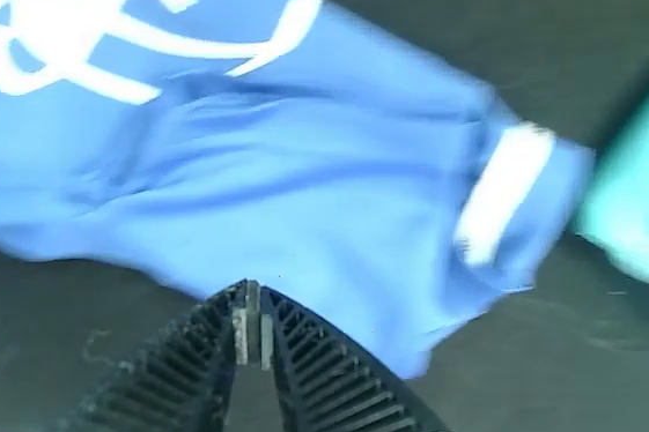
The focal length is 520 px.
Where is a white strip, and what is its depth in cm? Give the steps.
Location: (499, 192)
Opposite edges: (478, 181), (520, 203)
Apparent size = sqrt((520 - 478)**2 + (203 - 181)**2) = 47 px
Real size ~ 1.9 cm
Depth = focal length * real size / apparent size = 520 * 1.9 / 47 = 21.0 cm
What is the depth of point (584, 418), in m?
0.245
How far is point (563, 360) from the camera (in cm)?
23.4
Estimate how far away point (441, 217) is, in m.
0.204
